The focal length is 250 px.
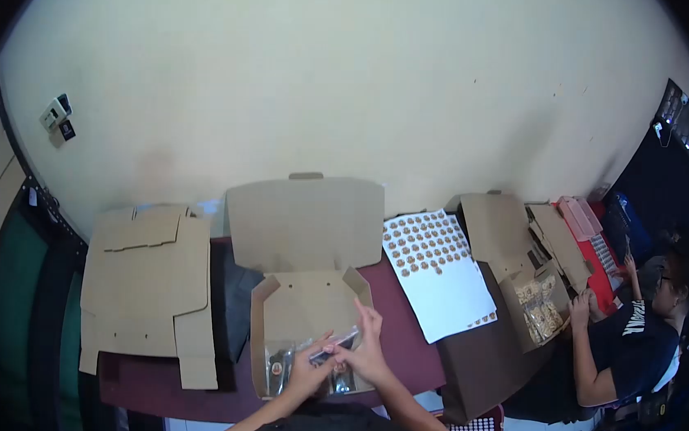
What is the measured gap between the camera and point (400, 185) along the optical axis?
919mm

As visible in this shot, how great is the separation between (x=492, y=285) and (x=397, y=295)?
0.393 metres

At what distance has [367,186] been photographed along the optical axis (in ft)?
2.603

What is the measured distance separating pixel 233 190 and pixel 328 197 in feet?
0.985

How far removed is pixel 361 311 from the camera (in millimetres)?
439

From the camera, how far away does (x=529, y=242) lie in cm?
98.0

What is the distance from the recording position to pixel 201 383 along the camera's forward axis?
15.41 inches

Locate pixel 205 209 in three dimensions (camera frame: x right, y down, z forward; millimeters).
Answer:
(-461, -23, 742)

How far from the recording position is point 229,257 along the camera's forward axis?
30.34 inches

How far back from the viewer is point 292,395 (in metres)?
0.336

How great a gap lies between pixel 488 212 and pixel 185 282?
44.28 inches

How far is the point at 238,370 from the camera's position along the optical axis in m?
0.564

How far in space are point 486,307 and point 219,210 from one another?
0.981m

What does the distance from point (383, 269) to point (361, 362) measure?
1.529 feet

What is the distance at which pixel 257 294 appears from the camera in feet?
2.121

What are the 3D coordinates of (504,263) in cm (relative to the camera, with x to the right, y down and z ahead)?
(67.4, 19.4, 88.3)

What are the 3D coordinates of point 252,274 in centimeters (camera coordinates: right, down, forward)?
(-29.5, 18.6, 74.7)

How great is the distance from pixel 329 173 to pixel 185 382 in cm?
69.8

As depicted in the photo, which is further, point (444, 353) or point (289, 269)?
point (289, 269)
